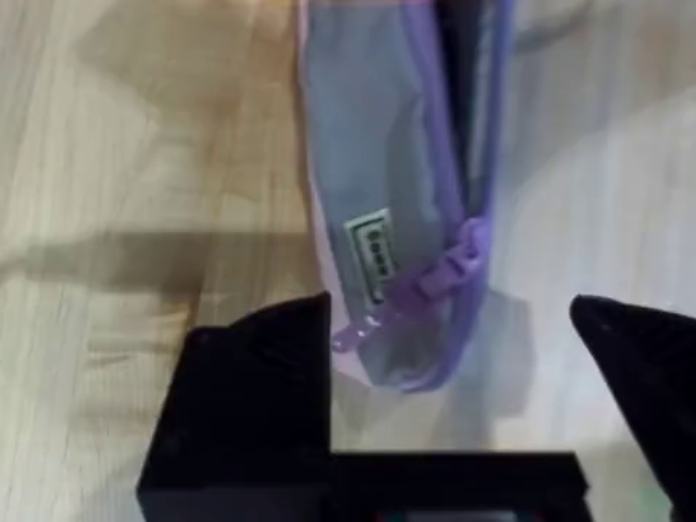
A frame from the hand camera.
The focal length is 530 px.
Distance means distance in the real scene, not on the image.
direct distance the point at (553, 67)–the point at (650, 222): 10.6 cm
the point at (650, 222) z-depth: 31.2 cm
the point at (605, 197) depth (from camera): 30.5 cm
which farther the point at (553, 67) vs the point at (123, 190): the point at (553, 67)
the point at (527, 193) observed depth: 29.4 cm
